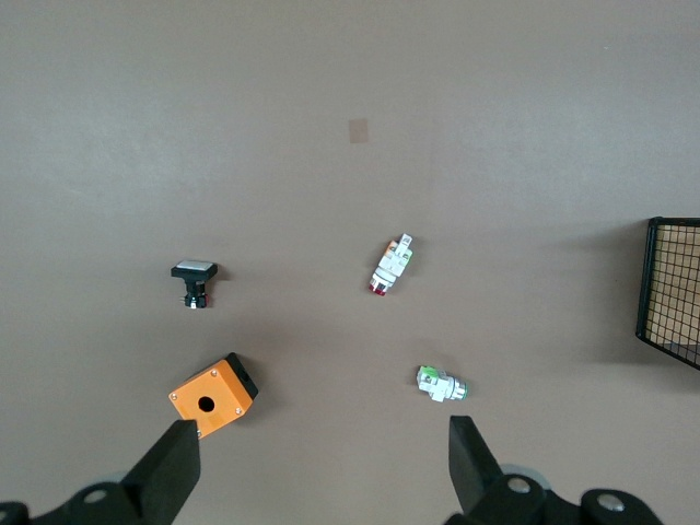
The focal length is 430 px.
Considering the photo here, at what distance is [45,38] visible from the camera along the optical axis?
546 mm

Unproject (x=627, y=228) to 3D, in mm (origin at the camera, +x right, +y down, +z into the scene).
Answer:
(343, -49, 527)

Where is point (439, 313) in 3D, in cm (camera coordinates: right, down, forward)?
(11.3, 6.1, 56.2)

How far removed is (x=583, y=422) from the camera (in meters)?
0.569

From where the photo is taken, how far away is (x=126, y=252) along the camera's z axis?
58.2cm

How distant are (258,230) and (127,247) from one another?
0.616 ft

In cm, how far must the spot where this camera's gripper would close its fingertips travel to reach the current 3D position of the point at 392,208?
41.0

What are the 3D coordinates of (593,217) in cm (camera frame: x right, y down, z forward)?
(30.1, -6.3, 52.9)

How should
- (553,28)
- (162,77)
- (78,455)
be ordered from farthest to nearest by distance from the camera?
1. (78,455)
2. (162,77)
3. (553,28)

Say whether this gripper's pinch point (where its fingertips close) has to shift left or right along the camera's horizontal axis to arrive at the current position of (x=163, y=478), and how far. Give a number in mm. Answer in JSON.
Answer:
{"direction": "left", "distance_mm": 45}

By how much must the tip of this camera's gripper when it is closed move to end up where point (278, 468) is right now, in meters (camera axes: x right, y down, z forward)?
(-0.099, 0.231, 0.451)

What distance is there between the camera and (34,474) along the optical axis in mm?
646

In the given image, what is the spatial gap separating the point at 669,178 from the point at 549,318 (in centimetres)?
22.3

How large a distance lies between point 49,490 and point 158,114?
59.2cm

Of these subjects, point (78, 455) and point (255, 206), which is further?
point (78, 455)

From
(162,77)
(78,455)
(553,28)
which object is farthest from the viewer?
(78,455)

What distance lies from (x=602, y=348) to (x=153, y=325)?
2.002 feet

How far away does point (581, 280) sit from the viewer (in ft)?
1.776

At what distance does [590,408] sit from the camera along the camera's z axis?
0.566 meters

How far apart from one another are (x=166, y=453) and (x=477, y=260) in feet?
1.571

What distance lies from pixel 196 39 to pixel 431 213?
0.371 meters

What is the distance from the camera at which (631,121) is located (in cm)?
50.9

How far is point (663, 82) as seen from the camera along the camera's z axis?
1.640ft

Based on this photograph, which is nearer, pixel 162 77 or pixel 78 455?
pixel 162 77

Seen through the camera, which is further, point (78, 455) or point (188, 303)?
point (78, 455)

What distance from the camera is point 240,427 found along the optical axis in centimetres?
60.9

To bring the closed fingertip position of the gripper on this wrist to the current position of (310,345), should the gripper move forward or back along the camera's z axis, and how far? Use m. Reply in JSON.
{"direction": "forward", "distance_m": 0.418}
